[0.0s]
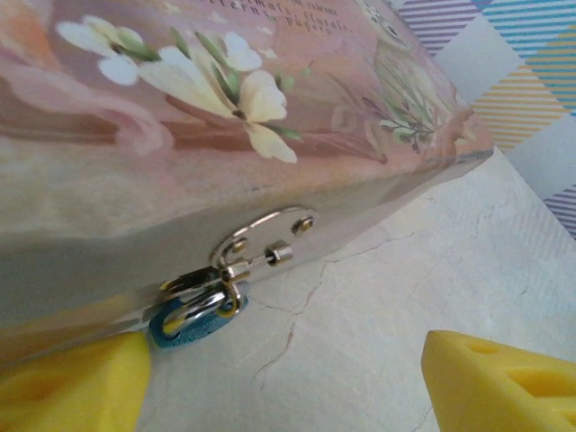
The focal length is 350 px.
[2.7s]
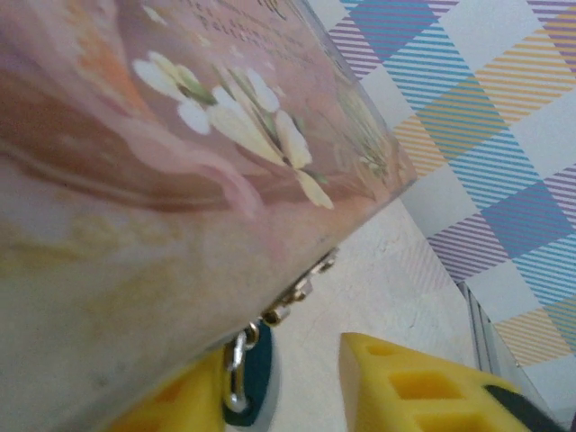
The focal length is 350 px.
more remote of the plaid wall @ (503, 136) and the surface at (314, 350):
the plaid wall @ (503, 136)
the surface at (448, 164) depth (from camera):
52.2 cm
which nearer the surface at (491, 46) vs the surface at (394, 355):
the surface at (394, 355)
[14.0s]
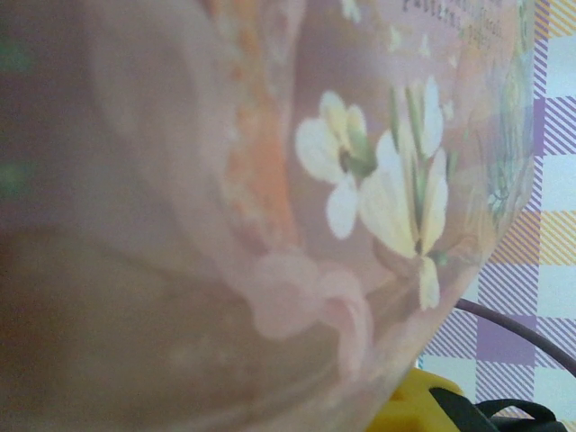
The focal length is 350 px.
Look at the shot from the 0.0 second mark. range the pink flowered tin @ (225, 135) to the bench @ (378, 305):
14.8 cm
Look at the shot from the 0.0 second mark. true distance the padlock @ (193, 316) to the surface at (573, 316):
37.9 cm
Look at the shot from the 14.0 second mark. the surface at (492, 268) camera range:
58.7 cm
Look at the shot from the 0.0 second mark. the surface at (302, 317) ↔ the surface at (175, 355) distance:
5.7 cm
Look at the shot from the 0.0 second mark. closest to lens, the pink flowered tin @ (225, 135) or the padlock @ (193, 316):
the pink flowered tin
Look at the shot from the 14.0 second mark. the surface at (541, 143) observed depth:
54.9 cm
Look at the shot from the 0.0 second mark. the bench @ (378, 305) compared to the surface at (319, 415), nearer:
the surface at (319, 415)
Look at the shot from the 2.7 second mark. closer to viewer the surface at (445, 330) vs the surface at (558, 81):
the surface at (445, 330)
